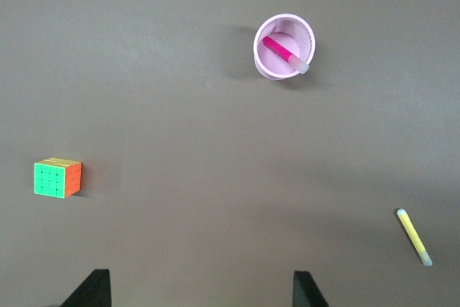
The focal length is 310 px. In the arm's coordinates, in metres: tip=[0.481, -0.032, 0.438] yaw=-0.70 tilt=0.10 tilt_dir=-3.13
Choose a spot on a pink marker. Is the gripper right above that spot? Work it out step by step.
Pink marker: at (281, 53)
Spot straight below the gripper: (234, 169)
Gap right in the picture ≈ 0.079 m
Gap up in the picture ≈ 0.196 m
Picture right, in the arm's axes = (cos(yaw), sin(yaw)) = (cos(-0.70), sin(-0.70)) = (0.765, -0.644)
Picture up, in the arm's axes = (-sin(yaw), cos(yaw)) = (0.644, 0.765)
Move = gap right × picture right + gap up × picture up = 0.079 × (0.765, -0.644) + 0.196 × (0.644, 0.765) = (0.187, 0.099) m
Goal = tip + move = (0.481, -0.032) + (0.187, 0.099) = (0.668, 0.067) m
Distance to move = √(0.187² + 0.099²) = 0.212 m
Lined up (within 0.02 m)? 0.212 ≥ 0.02, so no
